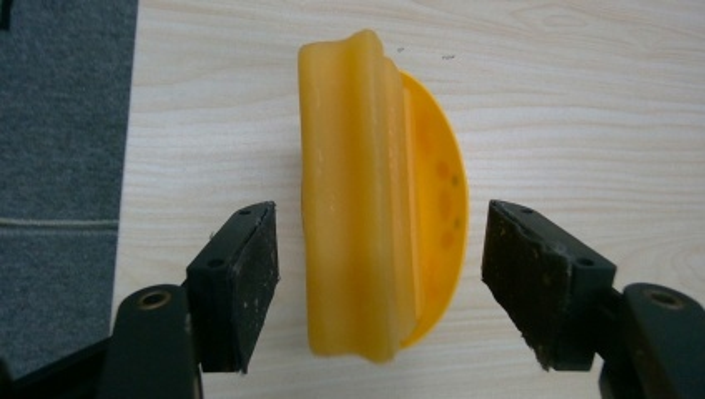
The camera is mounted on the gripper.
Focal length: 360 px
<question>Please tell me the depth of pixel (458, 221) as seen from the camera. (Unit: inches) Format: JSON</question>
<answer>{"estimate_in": 7.1}</answer>
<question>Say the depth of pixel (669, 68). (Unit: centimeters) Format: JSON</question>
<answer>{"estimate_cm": 28.1}</answer>
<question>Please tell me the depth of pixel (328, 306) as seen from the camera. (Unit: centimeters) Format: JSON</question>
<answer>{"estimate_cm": 12.2}</answer>
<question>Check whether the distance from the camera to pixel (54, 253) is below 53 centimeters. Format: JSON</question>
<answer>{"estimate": false}</answer>
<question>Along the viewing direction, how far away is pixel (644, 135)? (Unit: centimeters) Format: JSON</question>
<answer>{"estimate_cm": 26.9}</answer>
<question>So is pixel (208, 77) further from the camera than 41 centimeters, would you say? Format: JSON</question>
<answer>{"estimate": false}</answer>
